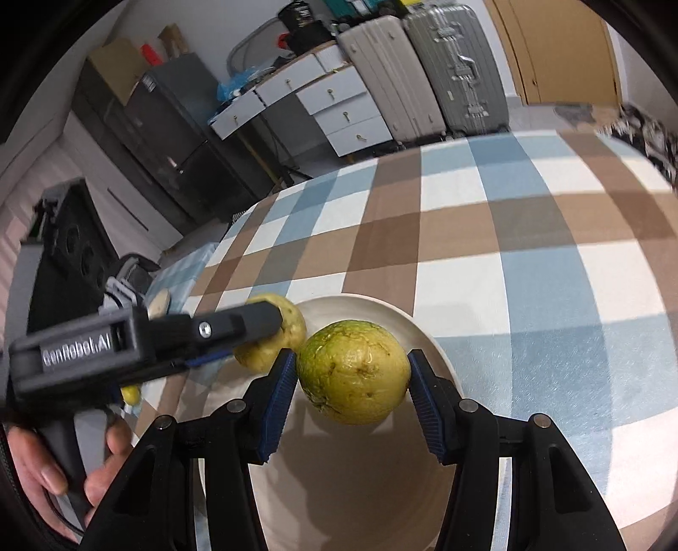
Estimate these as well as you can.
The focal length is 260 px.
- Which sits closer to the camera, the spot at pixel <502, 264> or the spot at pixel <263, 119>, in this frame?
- the spot at pixel <502, 264>
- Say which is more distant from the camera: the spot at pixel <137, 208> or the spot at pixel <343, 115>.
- the spot at pixel <137, 208>
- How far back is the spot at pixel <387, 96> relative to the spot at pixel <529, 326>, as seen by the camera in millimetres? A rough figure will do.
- approx. 875 mm
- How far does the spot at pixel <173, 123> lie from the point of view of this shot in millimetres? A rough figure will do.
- approx. 1189 mm
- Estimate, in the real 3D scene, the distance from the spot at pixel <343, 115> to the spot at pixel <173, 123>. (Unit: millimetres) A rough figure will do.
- approx. 1201 mm
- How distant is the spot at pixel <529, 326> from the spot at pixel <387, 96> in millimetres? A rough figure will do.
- approx. 1326 mm
